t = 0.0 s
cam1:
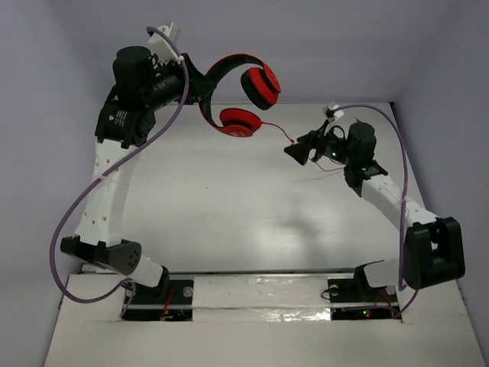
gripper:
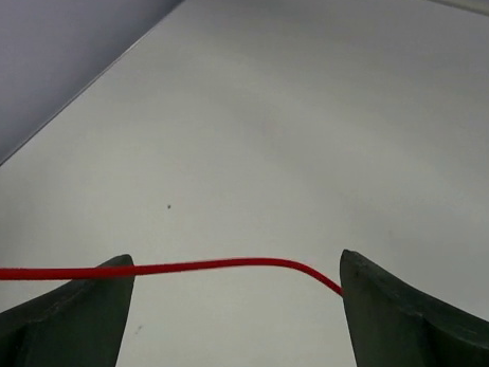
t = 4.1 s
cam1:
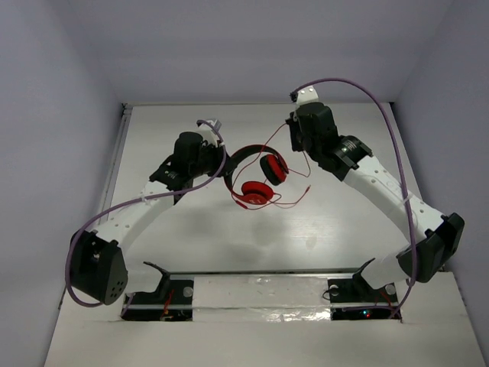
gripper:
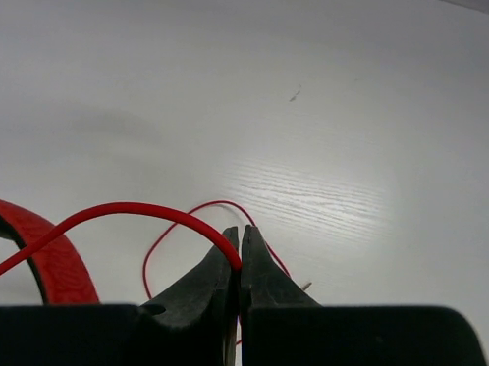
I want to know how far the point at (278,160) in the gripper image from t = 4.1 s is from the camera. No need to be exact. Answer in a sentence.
Measured from the camera, the point at (278,160) in the gripper image from t = 4.1 s is 0.44 m away.
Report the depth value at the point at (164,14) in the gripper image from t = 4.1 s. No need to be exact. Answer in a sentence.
The point at (164,14) in the gripper image from t = 4.1 s has a depth from the camera of 0.47 m.
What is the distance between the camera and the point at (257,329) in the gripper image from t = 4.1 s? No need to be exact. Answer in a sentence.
The scene depth at the point at (257,329) in the gripper image from t = 4.1 s is 0.03 m.
